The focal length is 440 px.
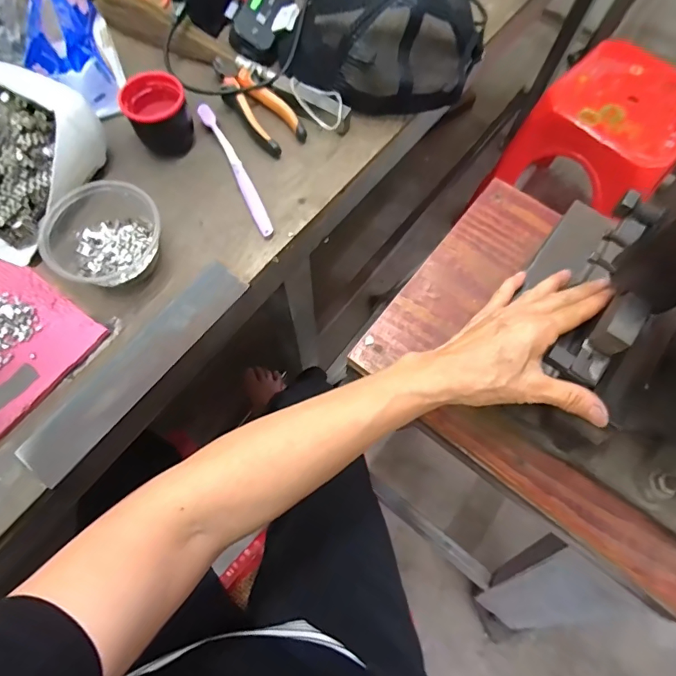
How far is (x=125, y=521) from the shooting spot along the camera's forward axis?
0.271 meters

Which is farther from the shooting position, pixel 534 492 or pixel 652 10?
pixel 652 10

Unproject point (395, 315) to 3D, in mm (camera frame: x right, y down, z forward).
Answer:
(63, -25, 477)

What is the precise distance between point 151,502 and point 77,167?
0.347 m

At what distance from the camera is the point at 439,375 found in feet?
1.067

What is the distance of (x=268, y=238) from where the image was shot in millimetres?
460

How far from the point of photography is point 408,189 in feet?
4.277

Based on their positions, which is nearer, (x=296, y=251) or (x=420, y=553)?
(x=296, y=251)

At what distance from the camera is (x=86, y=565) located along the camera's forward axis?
25.0 cm

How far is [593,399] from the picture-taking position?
319 mm

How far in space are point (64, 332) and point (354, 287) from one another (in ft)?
2.400

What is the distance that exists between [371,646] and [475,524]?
0.625 metres

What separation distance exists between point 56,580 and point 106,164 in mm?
411

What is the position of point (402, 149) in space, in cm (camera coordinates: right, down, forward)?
(8.2, -24.1, 55.8)

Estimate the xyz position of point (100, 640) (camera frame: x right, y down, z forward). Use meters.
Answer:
(-0.129, 0.165, 0.238)

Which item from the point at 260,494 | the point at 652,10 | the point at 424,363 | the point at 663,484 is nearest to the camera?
the point at 260,494

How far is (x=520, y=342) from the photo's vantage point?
1.055 ft

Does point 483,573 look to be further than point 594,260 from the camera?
Yes

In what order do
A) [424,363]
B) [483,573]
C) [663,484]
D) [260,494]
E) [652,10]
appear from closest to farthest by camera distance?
[260,494]
[424,363]
[663,484]
[483,573]
[652,10]

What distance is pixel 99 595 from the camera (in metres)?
0.245

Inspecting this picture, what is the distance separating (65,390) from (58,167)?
212mm

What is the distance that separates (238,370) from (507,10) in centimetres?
79.9

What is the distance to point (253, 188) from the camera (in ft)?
1.570
